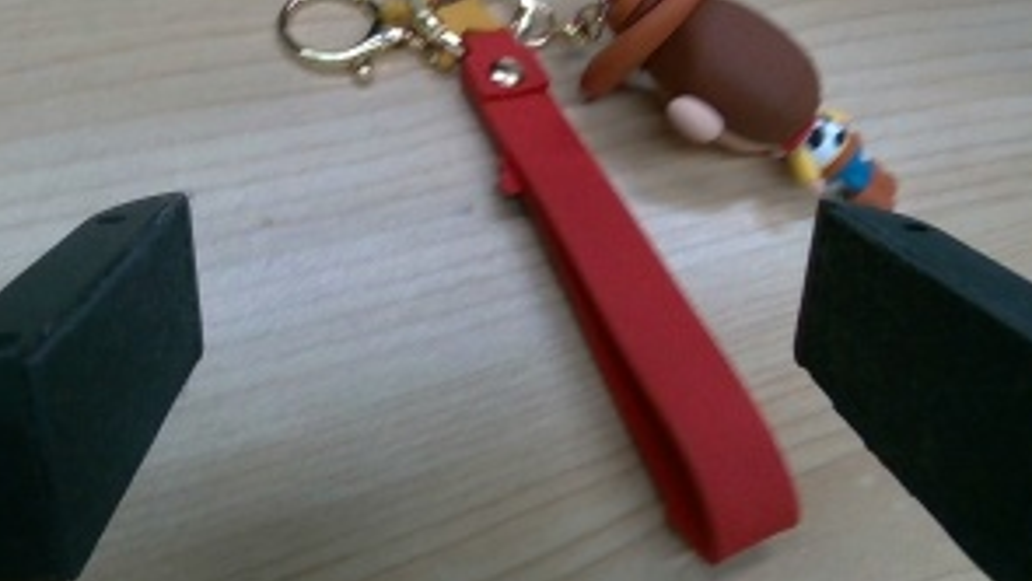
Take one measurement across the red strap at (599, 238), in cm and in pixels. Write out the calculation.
Actual size ~ 10.6 cm
Opposite edges: (496, 33), (753, 542)
Size in the image = sqrt((753 - 496)**2 + (542 - 33)**2) = 570 px
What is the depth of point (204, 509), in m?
0.118
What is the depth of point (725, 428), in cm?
12.1
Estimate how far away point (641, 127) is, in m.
0.166
